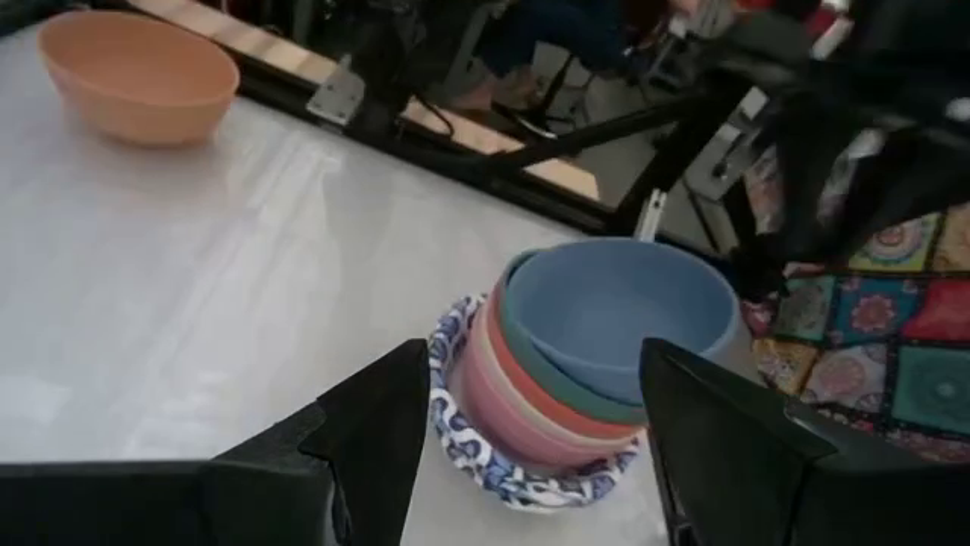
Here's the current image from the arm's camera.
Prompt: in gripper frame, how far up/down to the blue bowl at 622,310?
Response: 105 mm down

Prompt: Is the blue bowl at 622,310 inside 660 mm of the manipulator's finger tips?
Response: yes

